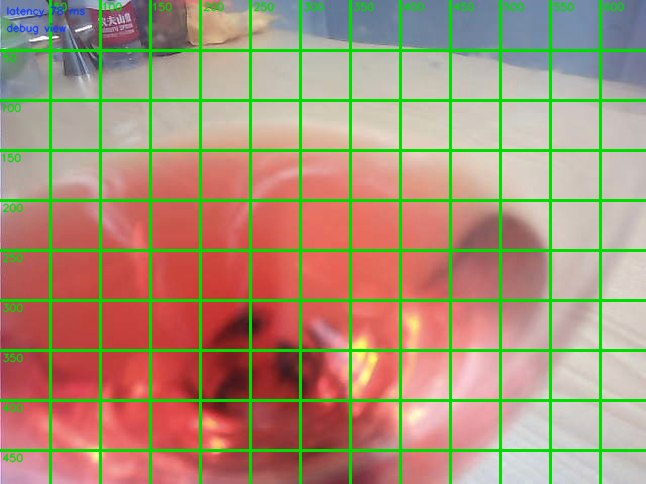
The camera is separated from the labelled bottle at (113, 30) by 679 mm.
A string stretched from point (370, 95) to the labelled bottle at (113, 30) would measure 424 mm.
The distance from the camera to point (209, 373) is 212 mm.
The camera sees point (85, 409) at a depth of 200 mm.
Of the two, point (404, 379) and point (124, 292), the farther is point (124, 292).
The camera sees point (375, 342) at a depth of 218 mm.
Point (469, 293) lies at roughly 242 mm from the camera.
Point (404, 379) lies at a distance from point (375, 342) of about 24 mm.
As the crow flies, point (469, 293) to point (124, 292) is 194 mm.
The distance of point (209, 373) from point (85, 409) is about 54 mm.
